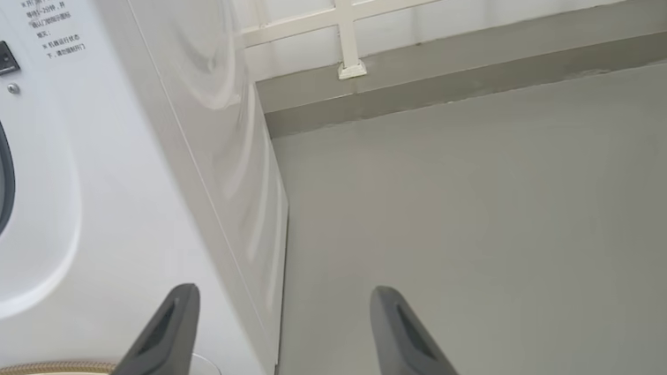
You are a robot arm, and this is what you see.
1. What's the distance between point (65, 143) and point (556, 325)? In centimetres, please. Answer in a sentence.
It's about 57.0 cm.
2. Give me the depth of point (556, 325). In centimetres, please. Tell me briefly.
Close to 55.6 cm.
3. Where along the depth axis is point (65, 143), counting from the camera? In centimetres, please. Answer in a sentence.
It's 32.0 cm away.
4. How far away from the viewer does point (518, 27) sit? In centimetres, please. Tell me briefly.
Somewhere near 118.9 cm.
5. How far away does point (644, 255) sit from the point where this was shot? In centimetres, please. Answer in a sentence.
Point (644, 255) sits about 62.3 cm away.
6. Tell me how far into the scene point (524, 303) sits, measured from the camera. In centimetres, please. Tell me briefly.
About 59.0 cm from the camera.
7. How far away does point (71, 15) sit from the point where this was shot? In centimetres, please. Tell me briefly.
Looks like 26.8 cm.
